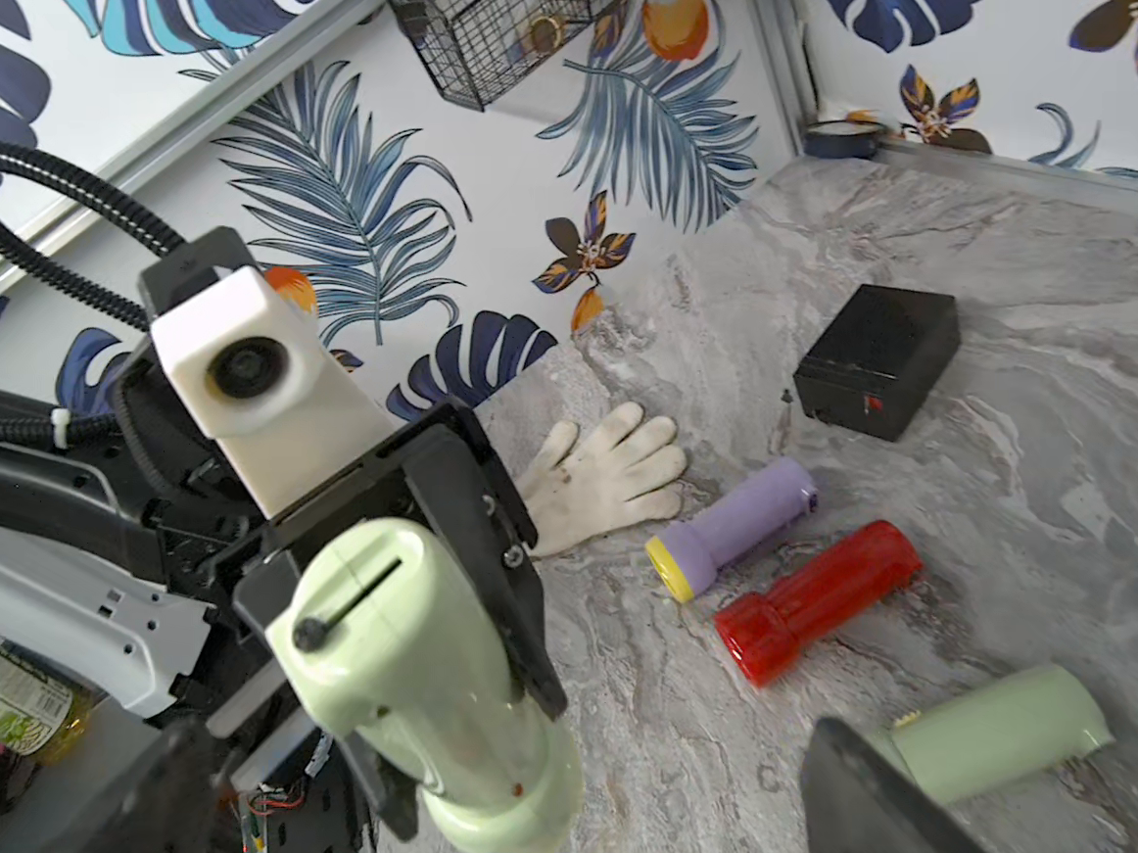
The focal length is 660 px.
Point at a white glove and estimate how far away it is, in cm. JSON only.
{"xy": [593, 489], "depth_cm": 58.3}
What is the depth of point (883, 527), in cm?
39.9
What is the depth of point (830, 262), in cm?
63.5
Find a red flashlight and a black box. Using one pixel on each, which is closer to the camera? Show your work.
Red flashlight: pixel (770, 624), depth: about 39.2 cm
Black box: pixel (868, 370), depth: about 46.6 cm
Depths: 39.2 < 46.6
Answer: red flashlight
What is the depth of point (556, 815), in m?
0.18
